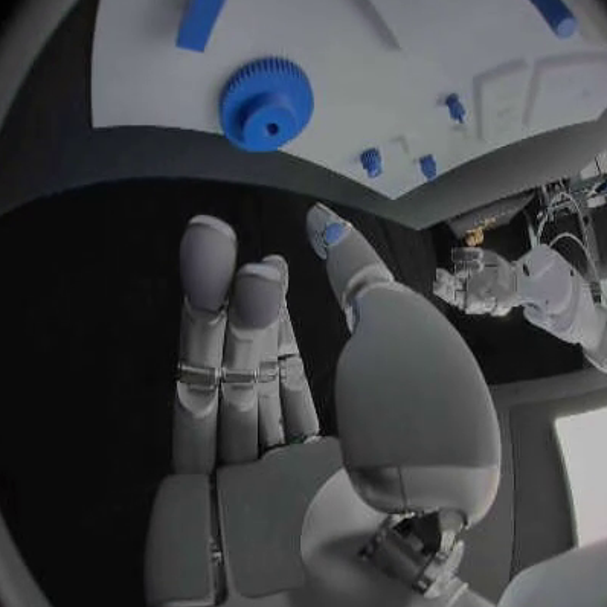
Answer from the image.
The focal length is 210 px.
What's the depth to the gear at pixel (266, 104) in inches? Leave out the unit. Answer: 3.8
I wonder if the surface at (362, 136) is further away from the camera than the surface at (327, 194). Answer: no
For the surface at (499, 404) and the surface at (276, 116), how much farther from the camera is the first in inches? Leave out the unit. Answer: 59.0
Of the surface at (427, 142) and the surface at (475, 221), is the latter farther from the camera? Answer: yes
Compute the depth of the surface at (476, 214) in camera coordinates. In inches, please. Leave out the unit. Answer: 43.6
